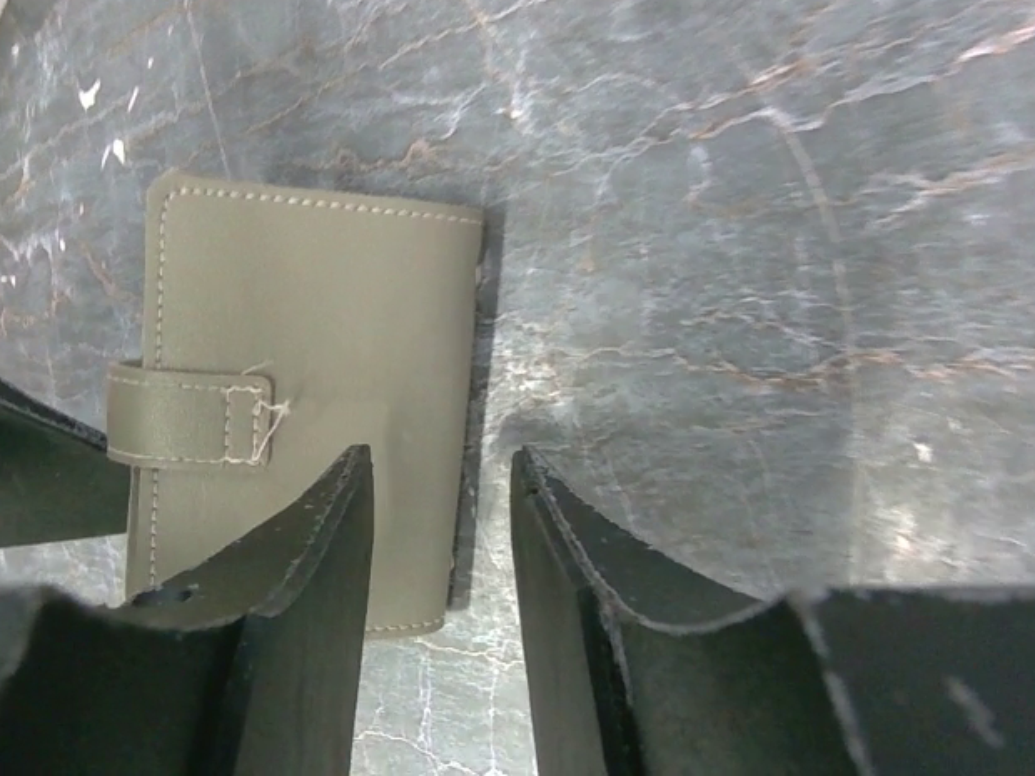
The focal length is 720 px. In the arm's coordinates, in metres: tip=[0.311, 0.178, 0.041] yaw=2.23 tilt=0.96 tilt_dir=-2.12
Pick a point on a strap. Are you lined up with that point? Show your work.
Strap: pixel (189, 418)
Where the gripper would land if it went straight down: (504, 443)
Error right in the picture ~ -0.049 m
Error up in the picture ~ 0.008 m
Picture right, in the arm's axes = (cos(yaw), sin(yaw)) = (cos(2.23), sin(2.23)) = (-0.612, 0.790)
Picture up, in the arm's axes = (-sin(yaw), cos(yaw)) = (-0.790, -0.612)
Move = error right * picture right + error up * picture up = -0.049 * (-0.612, 0.790) + 0.008 * (-0.790, -0.612) = (0.024, -0.044) m
New position = tip + move = (0.311, 0.178) + (0.024, -0.044) = (0.335, 0.134) m
Distance to move = sqrt(0.024**2 + (-0.044)**2) = 0.050 m
Lined up (within 0.02 m)? 0.050 >= 0.02, so no
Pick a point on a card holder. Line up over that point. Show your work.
Card holder: pixel (307, 284)
Where the gripper would land if it went straight down: (504, 443)
Error right in the picture ~ -0.031 m
Error up in the picture ~ 0.037 m
Picture right, in the arm's axes = (cos(yaw), sin(yaw)) = (cos(2.23), sin(2.23)) = (-0.612, 0.790)
Picture up, in the arm's axes = (-sin(yaw), cos(yaw)) = (-0.790, -0.612)
Move = error right * picture right + error up * picture up = -0.031 * (-0.612, 0.790) + 0.037 * (-0.790, -0.612) = (-0.010, -0.047) m
New position = tip + move = (0.311, 0.178) + (-0.010, -0.047) = (0.301, 0.131) m
Distance to move = sqrt((-0.010)**2 + (-0.047)**2) = 0.048 m
Lined up before moving (within 0.02 m)? 0.048 >= 0.02, so no
